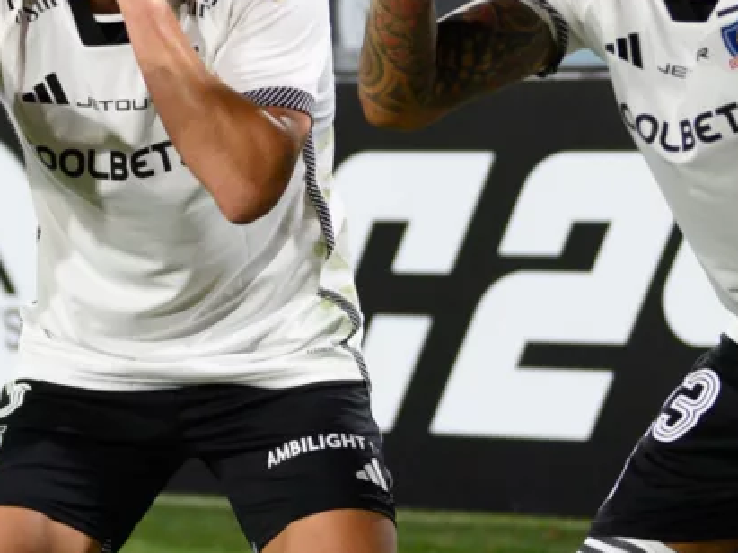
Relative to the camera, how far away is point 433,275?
8.37m

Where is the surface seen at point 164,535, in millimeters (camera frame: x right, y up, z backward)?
(-707, -896, -9303)

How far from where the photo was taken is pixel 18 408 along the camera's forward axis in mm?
4626

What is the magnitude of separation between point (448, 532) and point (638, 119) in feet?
16.3

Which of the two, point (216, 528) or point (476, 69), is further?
point (216, 528)

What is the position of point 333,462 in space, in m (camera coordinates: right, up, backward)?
(-0.06, -0.31, -4.48)

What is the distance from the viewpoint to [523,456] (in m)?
8.24

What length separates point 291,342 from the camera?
4597 mm

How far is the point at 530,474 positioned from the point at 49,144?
3.90 meters

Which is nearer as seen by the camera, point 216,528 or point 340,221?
point 340,221

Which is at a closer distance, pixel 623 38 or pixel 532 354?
pixel 623 38

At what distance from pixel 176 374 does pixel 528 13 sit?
86 cm

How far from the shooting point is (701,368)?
465 centimetres

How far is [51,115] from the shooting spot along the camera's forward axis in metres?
4.55

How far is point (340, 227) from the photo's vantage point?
4.75 metres

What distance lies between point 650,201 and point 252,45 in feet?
12.1

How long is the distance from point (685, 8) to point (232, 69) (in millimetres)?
744

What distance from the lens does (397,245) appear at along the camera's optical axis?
8.45m

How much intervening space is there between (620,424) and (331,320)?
348cm

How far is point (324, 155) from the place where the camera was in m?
4.70

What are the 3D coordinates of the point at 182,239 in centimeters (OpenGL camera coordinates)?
(-32, 6, -455)
